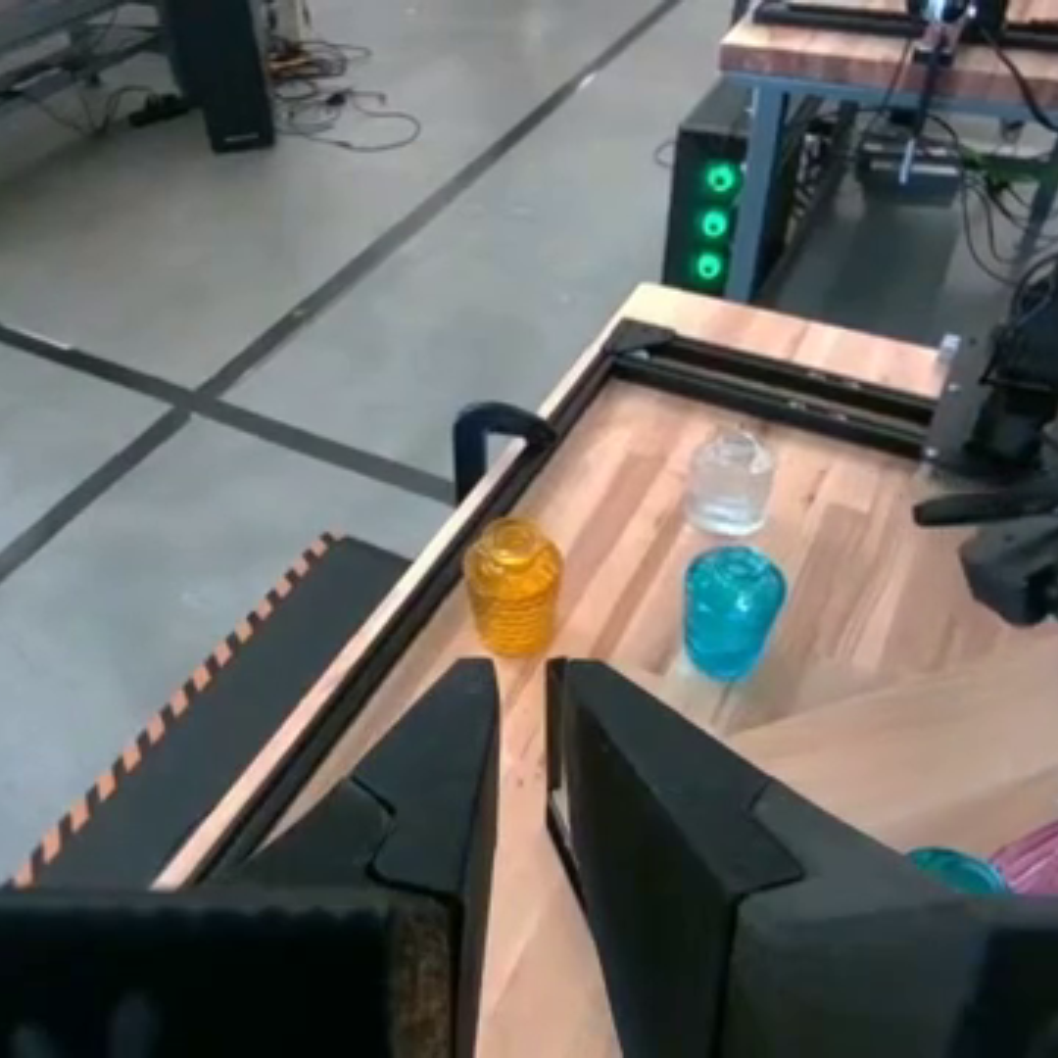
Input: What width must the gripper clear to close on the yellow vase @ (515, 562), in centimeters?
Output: 6.6 cm
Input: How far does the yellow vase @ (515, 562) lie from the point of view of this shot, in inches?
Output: 26.7 in
